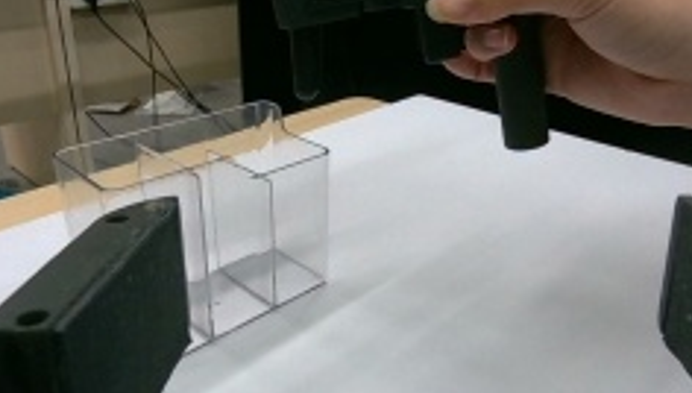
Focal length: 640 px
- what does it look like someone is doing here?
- someone seems to be using a hand-held gripper near a clear divided container, maybe to put something in it or take something out.
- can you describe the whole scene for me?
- a clear plastic container with dividers stands on a table covered in white. a hand at the top right is gripping a dark handle, and dark gripper jaws show at the left and right edges. there are some cables and clutter in the background.
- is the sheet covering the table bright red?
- no, it's white
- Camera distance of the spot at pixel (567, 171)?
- 0.558 metres
